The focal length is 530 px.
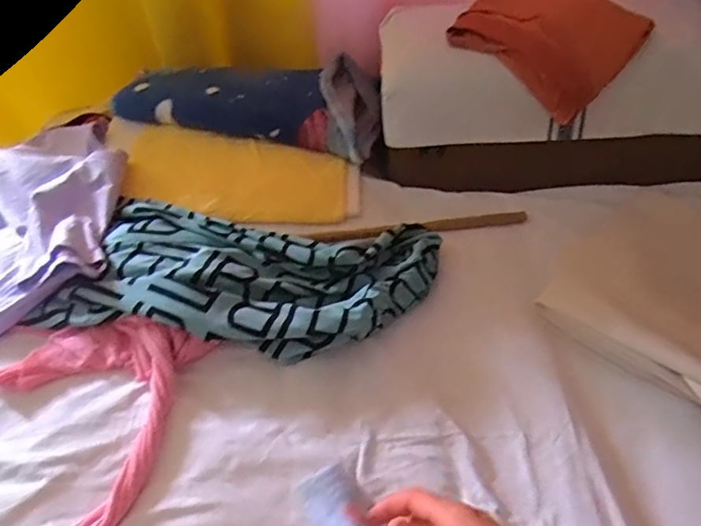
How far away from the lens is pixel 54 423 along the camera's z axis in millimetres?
557

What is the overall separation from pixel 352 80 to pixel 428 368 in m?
0.50

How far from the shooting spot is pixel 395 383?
62.8 cm

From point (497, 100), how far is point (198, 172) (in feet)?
1.49

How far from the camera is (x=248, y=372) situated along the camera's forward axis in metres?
0.61

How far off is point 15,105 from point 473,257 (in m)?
0.87

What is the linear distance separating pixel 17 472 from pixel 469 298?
0.53 metres

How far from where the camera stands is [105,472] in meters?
0.53

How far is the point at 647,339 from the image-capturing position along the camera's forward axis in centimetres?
59.8

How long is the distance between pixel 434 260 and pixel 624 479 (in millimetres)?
312

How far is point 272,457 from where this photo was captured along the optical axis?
0.54 metres

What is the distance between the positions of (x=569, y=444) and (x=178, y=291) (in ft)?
1.50

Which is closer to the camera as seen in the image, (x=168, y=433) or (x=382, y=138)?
(x=168, y=433)

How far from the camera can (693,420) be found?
1.978ft

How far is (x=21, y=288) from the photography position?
63.8 cm

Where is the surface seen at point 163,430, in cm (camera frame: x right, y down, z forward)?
(-19.1, 17.1, 54.4)

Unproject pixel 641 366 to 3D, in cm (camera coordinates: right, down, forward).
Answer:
(33.5, 11.9, 61.3)

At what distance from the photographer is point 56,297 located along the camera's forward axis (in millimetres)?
638

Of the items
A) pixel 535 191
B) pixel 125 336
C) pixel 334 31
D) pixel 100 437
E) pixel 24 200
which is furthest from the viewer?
pixel 334 31

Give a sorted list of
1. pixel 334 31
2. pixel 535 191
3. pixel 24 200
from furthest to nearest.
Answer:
pixel 334 31
pixel 535 191
pixel 24 200

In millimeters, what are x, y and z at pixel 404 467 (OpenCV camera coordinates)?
(56, 213, 554)

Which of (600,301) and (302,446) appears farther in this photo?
(600,301)

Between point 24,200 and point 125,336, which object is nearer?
point 125,336
